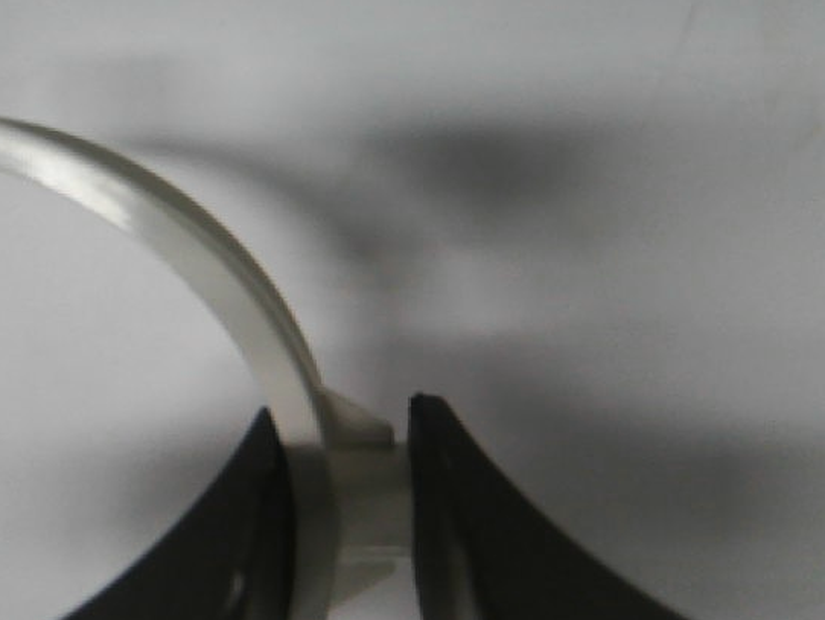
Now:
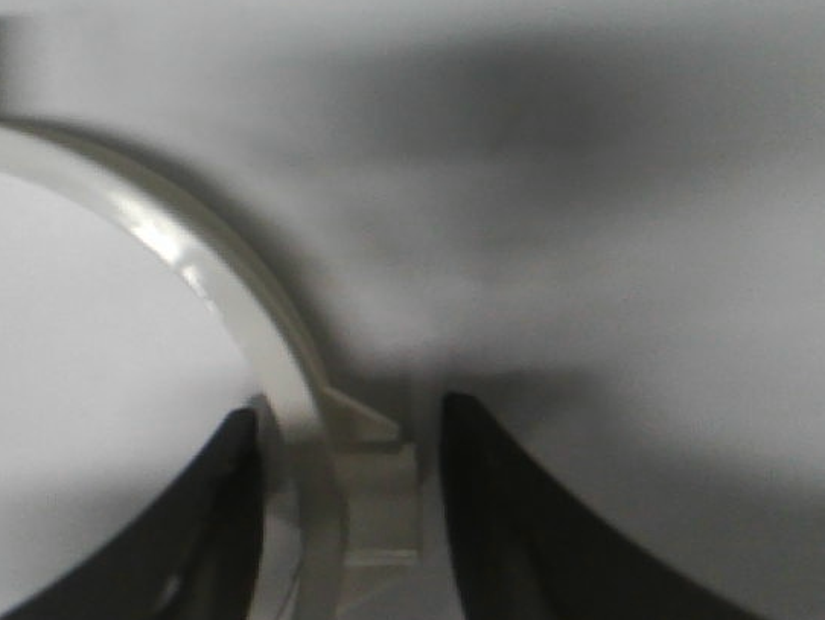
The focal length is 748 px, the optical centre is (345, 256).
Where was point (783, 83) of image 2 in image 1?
[548, 145]
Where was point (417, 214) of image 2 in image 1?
[286, 229]
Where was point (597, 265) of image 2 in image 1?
[417, 272]
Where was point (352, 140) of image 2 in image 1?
[239, 173]
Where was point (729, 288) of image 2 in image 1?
[512, 292]
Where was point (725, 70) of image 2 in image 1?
[507, 135]
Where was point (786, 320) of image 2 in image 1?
[552, 317]
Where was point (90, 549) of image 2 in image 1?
on the gripper
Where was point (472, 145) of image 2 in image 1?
[327, 180]
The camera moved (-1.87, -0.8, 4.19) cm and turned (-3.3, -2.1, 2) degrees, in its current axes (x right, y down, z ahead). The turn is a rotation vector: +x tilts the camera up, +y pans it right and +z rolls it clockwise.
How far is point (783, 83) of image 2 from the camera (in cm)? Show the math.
In image 1: (548, 145)
Lens distortion: small
Corrected for the turn = (548, 145) rotated by (3.3, 2.1, -2) degrees = (575, 91)
Shift in x = 575 - 783 = -208 px
Pixels from centre = 575 - 345 = 230 px
Depth = (focal length * move right - pixels from centre * move ahead) / shift = (748 * (-1.87) - 230 * 4.19) / (-208) = (-1398.76 - 963.7) / (-208) = -2362.46 / (-208) = 11.4 cm
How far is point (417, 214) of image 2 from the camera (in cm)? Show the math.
In image 1: (286, 229)
Lens distortion: small
Corrected for the turn = (286, 229) rotated by (3.3, 2.1, -2) degrees = (312, 187)
Shift in x = 312 - 417 = -105 px
Pixels from centre = 312 - 345 = -33 px
Depth = (focal length * move right - pixels from centre * move ahead) / shift = (748 * (-1.87) - (-33) * 4.19) / (-105) = (-1398.76 - (-138.27)) / (-105) = -1260.49 / (-105) = 12.0 cm
